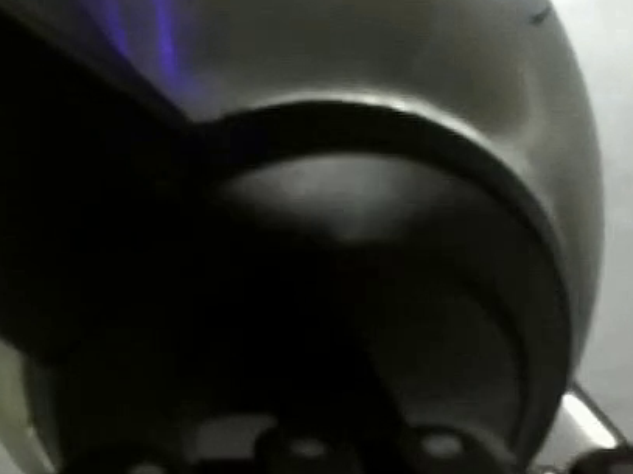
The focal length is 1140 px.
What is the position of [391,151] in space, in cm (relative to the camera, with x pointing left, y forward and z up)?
(-0.9, 15.1, 1.1)

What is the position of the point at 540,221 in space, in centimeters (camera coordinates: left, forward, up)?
(-3.0, 16.3, 0.2)

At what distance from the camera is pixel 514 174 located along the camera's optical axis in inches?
6.40

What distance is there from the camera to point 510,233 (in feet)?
0.52

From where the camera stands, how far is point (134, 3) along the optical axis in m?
0.17

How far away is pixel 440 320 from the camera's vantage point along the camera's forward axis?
157 mm

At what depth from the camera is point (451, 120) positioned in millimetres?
159

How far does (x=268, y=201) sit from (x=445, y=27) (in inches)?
1.72

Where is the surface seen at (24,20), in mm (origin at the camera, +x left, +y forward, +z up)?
(38, 145, 28)

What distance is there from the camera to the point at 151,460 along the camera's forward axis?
0.392 feet

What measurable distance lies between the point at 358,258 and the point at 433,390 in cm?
2.2

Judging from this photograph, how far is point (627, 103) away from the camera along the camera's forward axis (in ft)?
1.27

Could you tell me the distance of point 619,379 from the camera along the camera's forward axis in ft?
1.39

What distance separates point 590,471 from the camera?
12.8 cm
